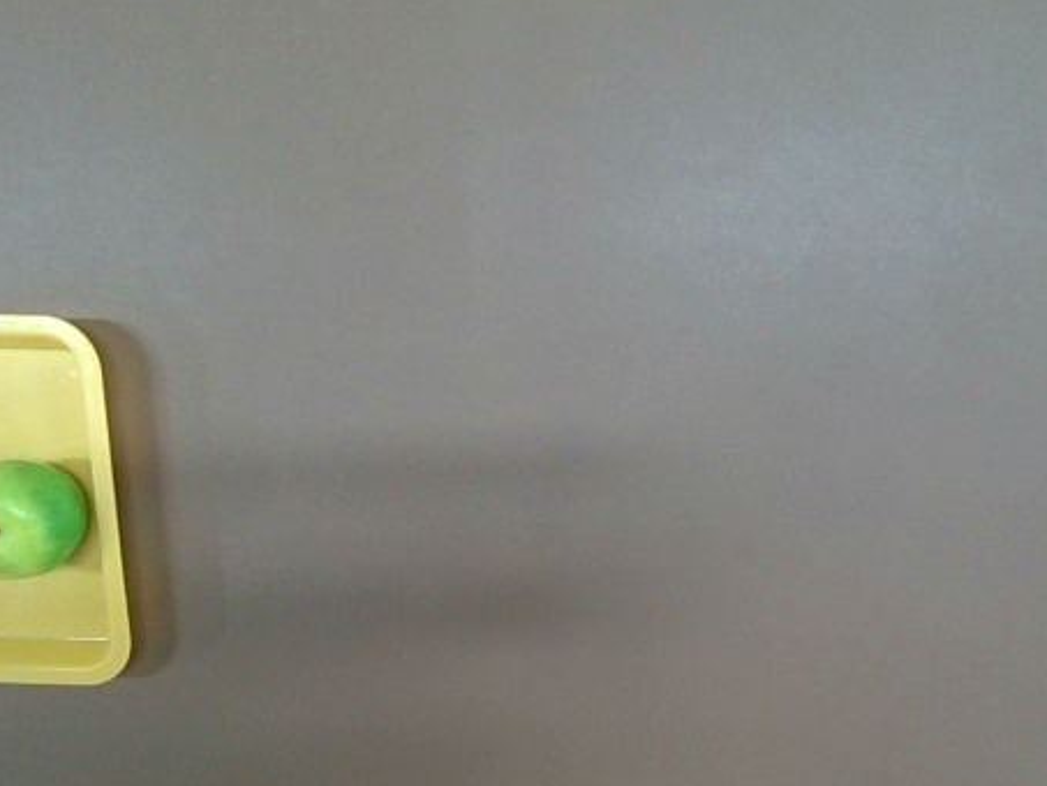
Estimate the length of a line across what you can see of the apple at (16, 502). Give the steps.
True span ≈ 7.9 cm
Endpoints: (16, 461), (16, 579)
Span in pixels = 579 − 461 = 118 px
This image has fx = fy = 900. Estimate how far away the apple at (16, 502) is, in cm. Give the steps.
Depth = focal length × true span / span in pixels = 900 × 7.9 / 118 = 60.3 cm
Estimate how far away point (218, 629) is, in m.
0.667
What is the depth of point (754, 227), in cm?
58.3
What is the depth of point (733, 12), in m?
0.554
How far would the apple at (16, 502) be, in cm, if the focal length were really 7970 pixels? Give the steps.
Depth = focal length × true span / span in pixels = 7970 × 7.9 / 118 = 533.6 cm
